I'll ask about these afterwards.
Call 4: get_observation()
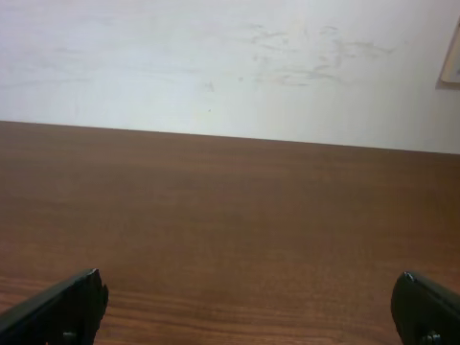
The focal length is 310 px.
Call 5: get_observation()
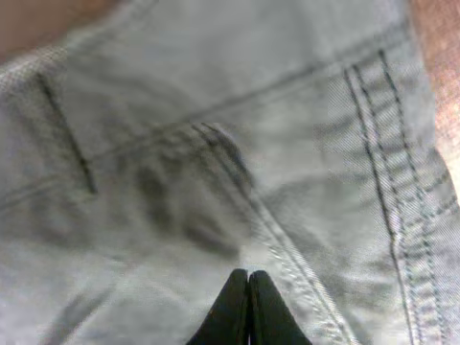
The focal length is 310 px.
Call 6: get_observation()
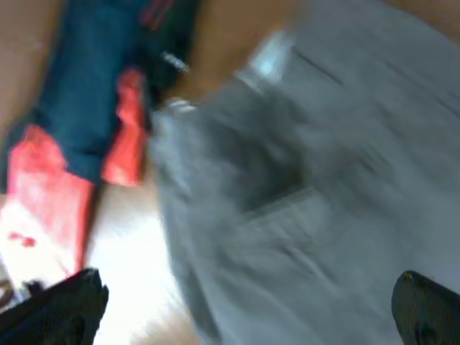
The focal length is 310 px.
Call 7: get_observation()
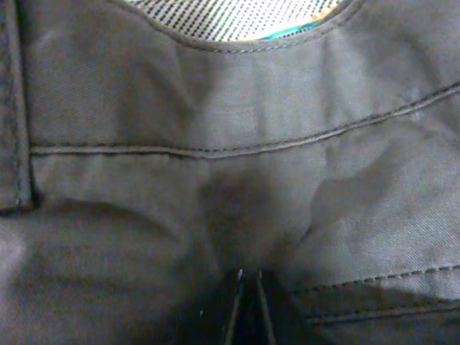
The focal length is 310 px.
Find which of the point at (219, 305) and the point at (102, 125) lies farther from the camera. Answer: the point at (102, 125)
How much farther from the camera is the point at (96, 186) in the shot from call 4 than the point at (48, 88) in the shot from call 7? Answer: 35.4cm
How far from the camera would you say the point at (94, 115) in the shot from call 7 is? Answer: around 10.7cm
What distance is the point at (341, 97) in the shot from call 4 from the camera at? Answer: around 57.2cm
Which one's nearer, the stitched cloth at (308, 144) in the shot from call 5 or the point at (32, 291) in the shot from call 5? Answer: the stitched cloth at (308, 144) in the shot from call 5
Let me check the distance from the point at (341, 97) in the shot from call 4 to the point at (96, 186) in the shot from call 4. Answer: around 44.8cm
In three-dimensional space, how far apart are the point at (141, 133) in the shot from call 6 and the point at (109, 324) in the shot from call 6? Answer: around 24.7cm
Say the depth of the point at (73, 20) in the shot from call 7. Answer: around 10.8cm
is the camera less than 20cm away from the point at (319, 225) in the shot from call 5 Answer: yes
